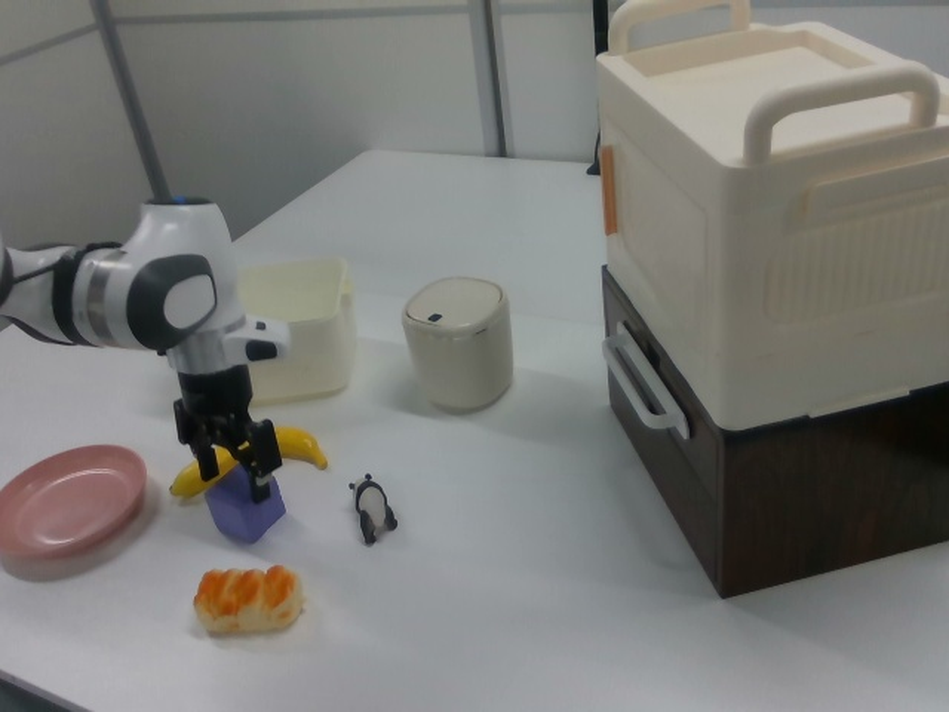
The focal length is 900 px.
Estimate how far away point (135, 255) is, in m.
0.842
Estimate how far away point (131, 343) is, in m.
0.844
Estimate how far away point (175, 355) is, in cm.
94.6
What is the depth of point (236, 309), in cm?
95.6
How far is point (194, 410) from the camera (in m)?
0.977
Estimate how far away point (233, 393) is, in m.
0.978
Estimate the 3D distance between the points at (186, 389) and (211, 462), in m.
0.140
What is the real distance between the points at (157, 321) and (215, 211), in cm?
14.4
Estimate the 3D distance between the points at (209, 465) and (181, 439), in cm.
4.5
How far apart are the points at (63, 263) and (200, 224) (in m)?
0.132
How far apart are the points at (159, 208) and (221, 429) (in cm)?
25.6
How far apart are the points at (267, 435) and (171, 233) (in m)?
0.245
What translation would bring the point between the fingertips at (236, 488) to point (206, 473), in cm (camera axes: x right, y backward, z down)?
-4.0, -1.6, -1.5
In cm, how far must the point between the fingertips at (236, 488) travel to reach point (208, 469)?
4.6
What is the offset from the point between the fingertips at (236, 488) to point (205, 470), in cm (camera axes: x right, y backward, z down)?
-4.1, -1.4, -1.9
